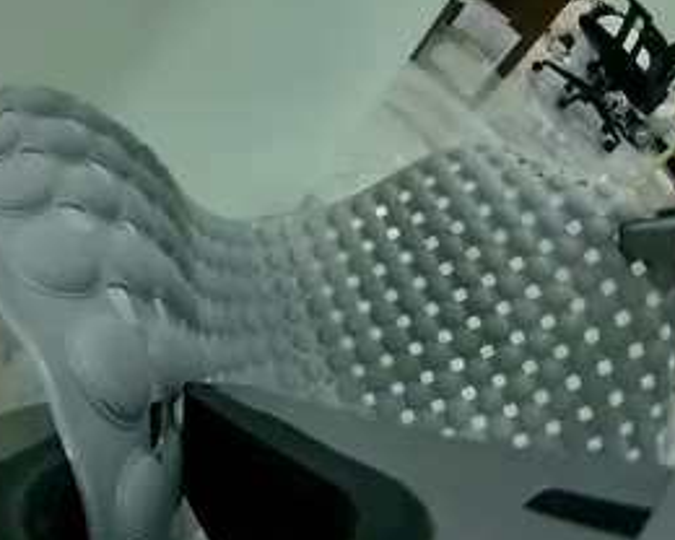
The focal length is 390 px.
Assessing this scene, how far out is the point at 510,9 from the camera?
63.68 inches

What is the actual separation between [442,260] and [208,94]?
0.272m

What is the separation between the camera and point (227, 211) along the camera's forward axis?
21.39 inches

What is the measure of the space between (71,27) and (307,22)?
0.683 ft

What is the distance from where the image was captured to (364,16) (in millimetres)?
347

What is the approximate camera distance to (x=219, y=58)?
11.76 inches

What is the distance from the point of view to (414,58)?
131.3 centimetres

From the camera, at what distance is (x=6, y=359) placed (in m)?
0.311

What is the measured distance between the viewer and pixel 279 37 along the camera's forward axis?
31.4 cm

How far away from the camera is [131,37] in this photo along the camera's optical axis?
0.228m

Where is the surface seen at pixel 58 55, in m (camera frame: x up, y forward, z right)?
(0.156, 0.204, -0.194)

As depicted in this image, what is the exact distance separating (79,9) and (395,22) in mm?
318

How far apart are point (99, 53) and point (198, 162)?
199mm

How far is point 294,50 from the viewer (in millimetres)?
341

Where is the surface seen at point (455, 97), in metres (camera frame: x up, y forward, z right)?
(0.550, 1.297, 0.423)

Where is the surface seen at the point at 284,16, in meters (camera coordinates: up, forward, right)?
(0.213, 0.293, -0.031)

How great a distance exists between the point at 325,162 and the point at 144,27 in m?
0.371
